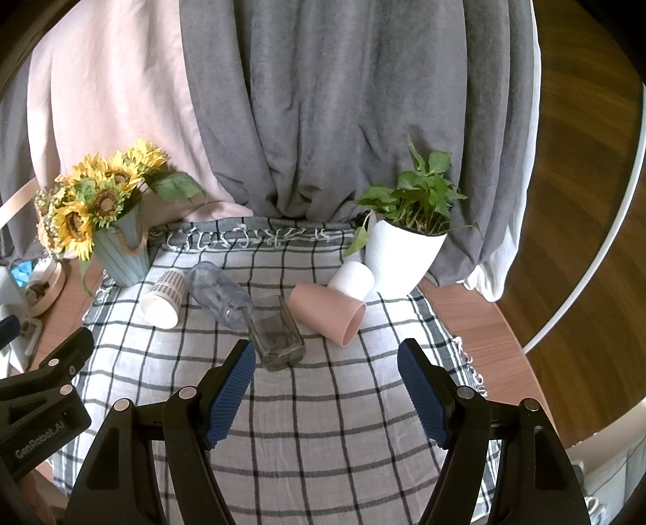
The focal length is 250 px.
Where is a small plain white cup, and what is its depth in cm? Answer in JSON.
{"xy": [353, 279], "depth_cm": 40.1}
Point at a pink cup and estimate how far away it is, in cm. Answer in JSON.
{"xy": [333, 314], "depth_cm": 34.0}
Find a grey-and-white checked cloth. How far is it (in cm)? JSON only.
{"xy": [326, 442], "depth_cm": 26.0}
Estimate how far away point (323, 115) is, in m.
0.343
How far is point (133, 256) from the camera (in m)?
0.370
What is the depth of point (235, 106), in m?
0.326
